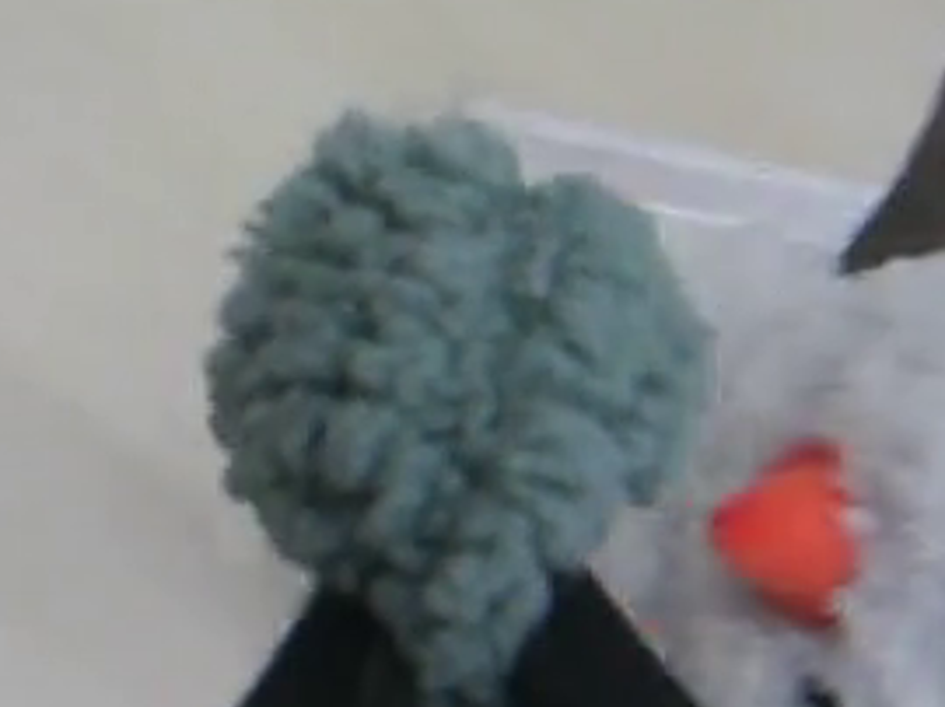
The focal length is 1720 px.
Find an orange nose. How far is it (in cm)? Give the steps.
Position in the image: (785, 533)
Opposite edges: (757, 480), (853, 577)
Size in pixels = sqrt((853 - 757)**2 + (577 - 480)**2) = 136 px
True size ~ 2.2 cm
Distance = focal length * true size / size in pixels = 1720 * 2.2 / 136 = 27.8 cm
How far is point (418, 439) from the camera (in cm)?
10.8
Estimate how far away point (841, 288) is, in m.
0.335
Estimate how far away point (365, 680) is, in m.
0.095
